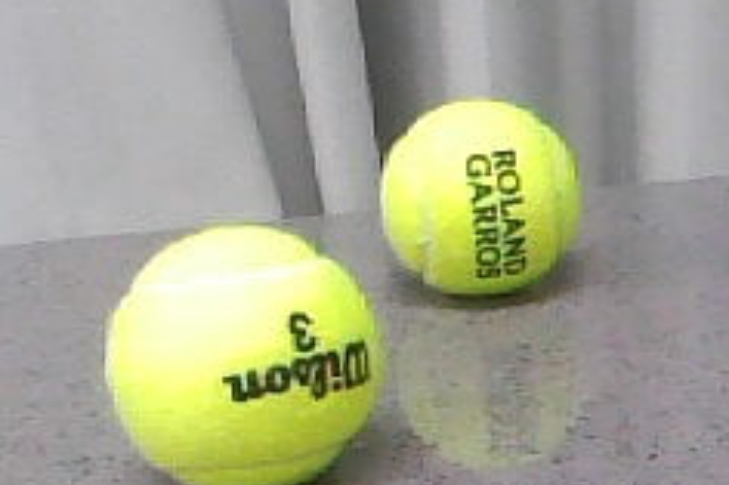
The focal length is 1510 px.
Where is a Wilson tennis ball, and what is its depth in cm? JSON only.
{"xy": [245, 356], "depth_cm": 35.3}
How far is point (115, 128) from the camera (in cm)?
63.9
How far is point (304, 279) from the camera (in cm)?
36.6
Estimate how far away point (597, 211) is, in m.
0.620
